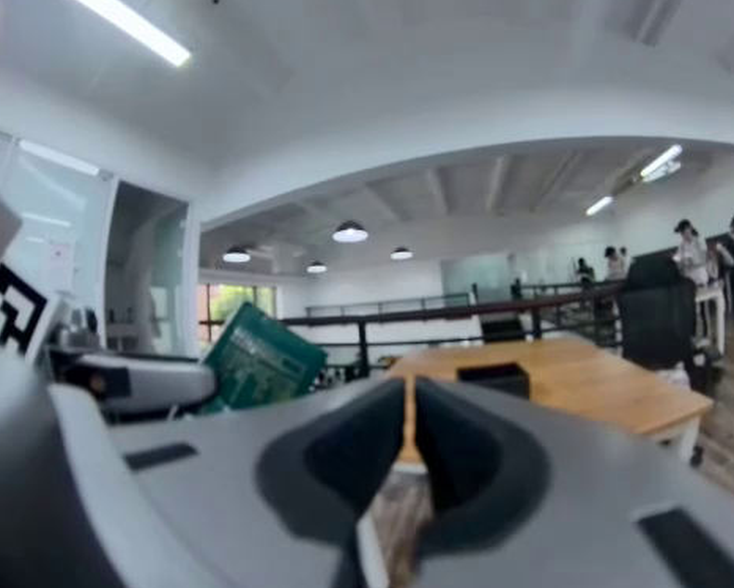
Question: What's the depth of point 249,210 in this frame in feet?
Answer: 8.1ft

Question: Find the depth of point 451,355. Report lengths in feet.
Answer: 3.9ft

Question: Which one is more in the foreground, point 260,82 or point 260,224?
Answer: point 260,82

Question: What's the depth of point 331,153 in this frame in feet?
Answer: 6.4ft

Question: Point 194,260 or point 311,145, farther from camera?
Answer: point 194,260

